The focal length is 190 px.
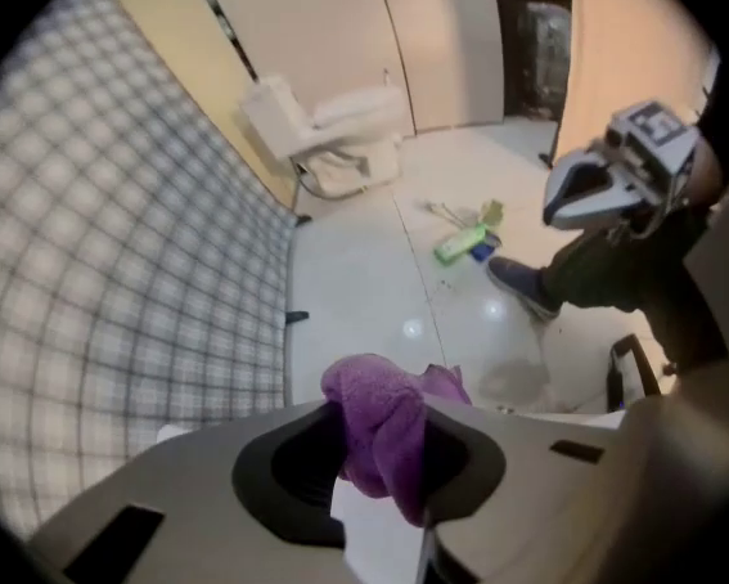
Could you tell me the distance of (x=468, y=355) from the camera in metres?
0.577

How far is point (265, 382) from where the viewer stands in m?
0.519

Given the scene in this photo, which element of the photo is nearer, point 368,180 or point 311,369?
point 311,369

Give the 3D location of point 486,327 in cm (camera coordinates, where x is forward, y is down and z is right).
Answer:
(60.6, 12.1, 42.9)

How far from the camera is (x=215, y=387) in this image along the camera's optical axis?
1.165 ft

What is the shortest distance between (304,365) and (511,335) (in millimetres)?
753

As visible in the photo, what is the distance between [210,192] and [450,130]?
1807 mm

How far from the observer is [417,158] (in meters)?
1.134

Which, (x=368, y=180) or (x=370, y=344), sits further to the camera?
(x=368, y=180)

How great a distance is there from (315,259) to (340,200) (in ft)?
1.387

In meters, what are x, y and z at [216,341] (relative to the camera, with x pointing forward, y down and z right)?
(0.395, 0.117, -0.360)

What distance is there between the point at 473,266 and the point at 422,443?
0.785 m

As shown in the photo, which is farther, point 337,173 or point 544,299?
point 337,173

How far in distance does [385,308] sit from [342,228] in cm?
47.5

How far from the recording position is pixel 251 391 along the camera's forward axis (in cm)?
45.7

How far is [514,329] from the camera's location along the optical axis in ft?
1.900

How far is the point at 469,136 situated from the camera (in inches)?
47.71

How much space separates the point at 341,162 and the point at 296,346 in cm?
105.8

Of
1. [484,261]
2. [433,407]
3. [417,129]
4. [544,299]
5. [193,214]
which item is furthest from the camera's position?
[417,129]

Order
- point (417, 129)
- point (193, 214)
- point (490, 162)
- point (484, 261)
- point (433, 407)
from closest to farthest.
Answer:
point (433, 407) < point (193, 214) < point (484, 261) < point (490, 162) < point (417, 129)

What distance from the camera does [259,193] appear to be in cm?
65.8

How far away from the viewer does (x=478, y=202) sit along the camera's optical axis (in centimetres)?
86.4

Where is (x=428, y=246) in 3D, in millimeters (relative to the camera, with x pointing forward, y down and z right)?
(794, -197, 273)
